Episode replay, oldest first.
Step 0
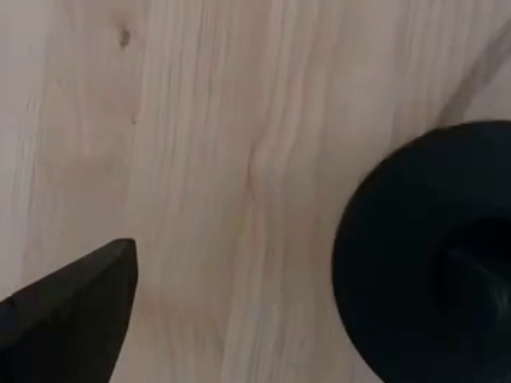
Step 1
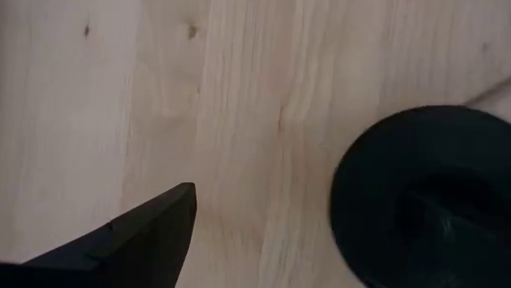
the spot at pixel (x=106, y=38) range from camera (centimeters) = 19
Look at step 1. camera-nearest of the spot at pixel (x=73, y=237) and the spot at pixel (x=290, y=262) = spot at pixel (x=290, y=262)
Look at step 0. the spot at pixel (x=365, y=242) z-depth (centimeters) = 13
